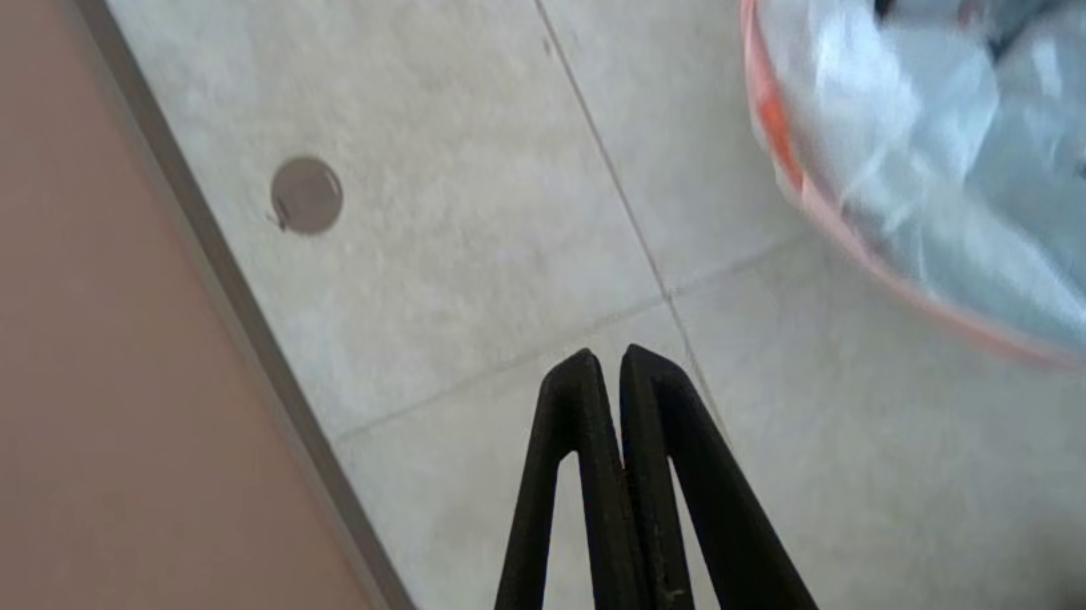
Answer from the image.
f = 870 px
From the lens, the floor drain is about sixty-eight centimetres away.
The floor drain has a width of six centimetres.
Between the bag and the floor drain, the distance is fifty-one centimetres.
